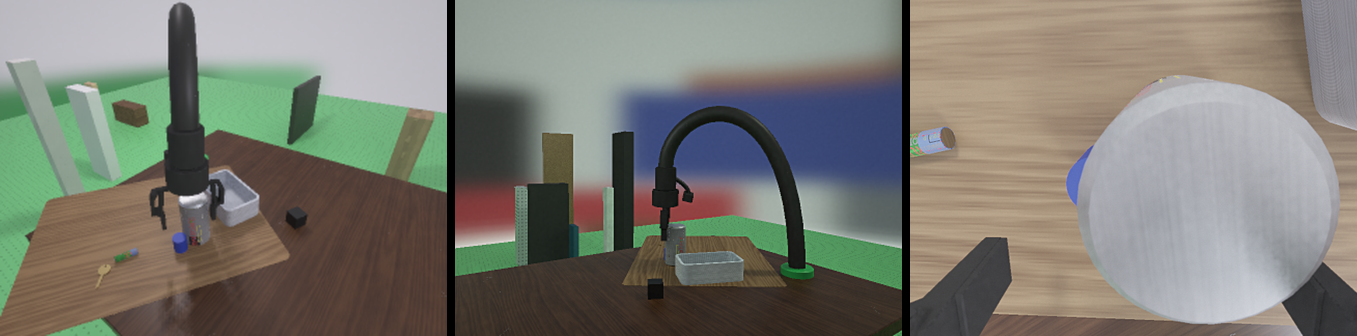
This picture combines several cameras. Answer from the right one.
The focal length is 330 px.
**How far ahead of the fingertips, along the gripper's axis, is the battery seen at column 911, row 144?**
about 8 cm

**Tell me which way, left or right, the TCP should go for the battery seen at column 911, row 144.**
left

